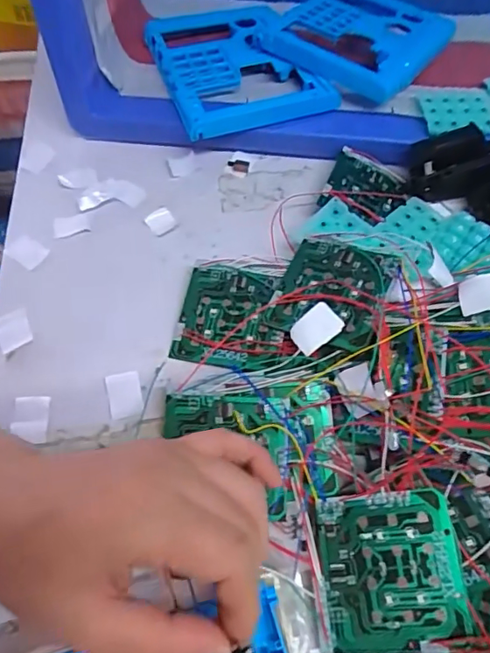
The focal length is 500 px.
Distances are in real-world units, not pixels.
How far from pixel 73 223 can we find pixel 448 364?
0.288 m

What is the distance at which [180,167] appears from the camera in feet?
1.397

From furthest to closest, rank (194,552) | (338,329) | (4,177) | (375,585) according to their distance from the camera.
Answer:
(4,177) > (338,329) > (375,585) > (194,552)

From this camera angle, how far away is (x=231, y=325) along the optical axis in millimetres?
331

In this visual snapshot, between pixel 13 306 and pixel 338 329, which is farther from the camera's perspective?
pixel 13 306

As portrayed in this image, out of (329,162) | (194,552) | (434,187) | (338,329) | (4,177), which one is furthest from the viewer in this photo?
(4,177)

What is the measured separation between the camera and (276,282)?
33.6cm

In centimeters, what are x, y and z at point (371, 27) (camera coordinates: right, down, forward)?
(11.5, -27.3, 44.5)

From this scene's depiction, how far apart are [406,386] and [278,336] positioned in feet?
0.275

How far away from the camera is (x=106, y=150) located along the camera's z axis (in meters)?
0.435

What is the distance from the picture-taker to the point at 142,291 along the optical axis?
0.357m

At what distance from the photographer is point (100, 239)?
38.3cm

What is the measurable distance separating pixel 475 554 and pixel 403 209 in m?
0.247

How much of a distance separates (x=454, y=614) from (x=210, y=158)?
361mm

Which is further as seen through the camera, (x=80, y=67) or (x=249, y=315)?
(x=80, y=67)

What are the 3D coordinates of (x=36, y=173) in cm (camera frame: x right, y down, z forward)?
(-17.0, -12.6, 41.1)

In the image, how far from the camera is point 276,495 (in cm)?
28.2

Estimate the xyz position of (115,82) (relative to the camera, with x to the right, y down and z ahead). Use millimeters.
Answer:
(-111, -210, 427)

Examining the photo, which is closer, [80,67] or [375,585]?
[375,585]

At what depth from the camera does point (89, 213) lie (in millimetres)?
393

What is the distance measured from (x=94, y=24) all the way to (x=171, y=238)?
0.183 meters

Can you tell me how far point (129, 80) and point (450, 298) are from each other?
33.8 centimetres

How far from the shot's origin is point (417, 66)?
441 millimetres
